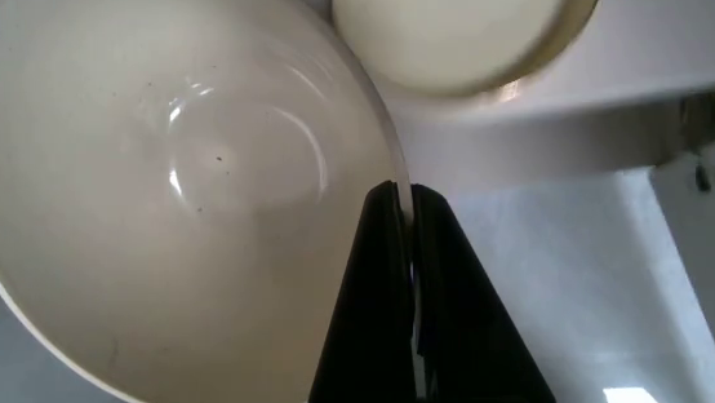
Query: Where along the depth axis is pixel (267,91), counting from the camera?
Result: approx. 15.8cm
Query: Locate a pale plate and estimate the distance from the camera (centimetres).
Result: (460,30), 24.4cm
Query: distance between pixel (422,66) and pixel (209,66)?
Result: approx. 13.3cm
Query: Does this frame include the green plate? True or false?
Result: false
